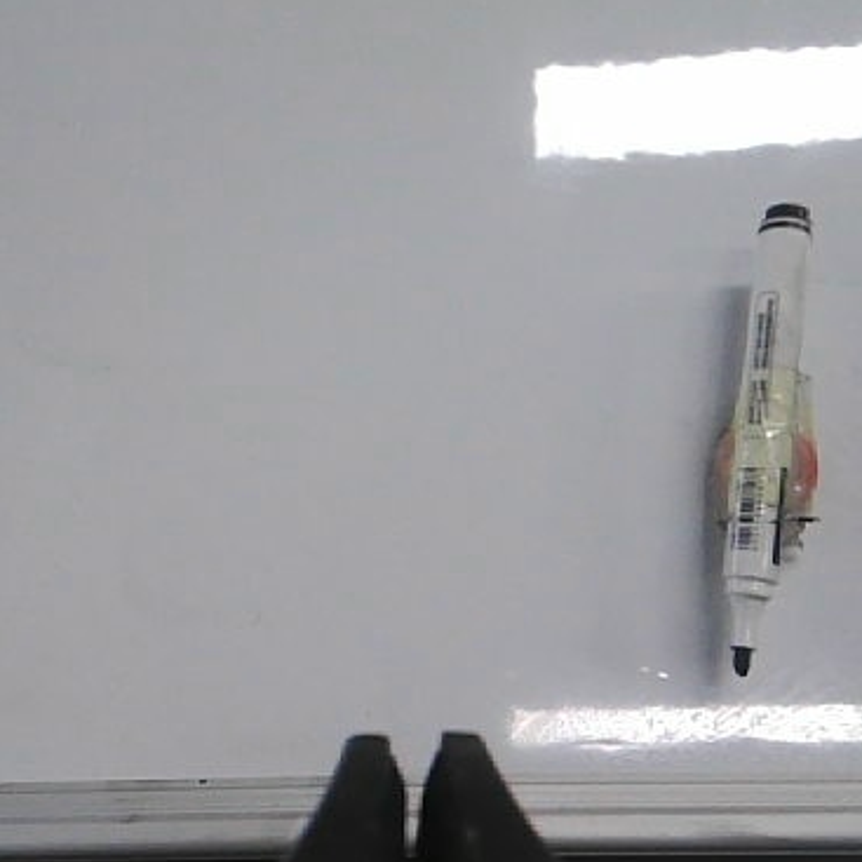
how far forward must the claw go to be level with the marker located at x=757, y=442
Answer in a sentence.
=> Along the tool axis, the marker located at x=757, y=442 sits beyond the tool tip by 0.213 m.
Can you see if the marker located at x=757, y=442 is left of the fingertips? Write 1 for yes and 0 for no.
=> 0
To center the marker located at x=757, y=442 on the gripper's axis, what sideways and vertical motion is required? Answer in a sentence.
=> In the gripper frame, pointing the fingers straight at the marker located at x=757, y=442 calls for a shift of 0.101 m to the right and 0.031 m down.
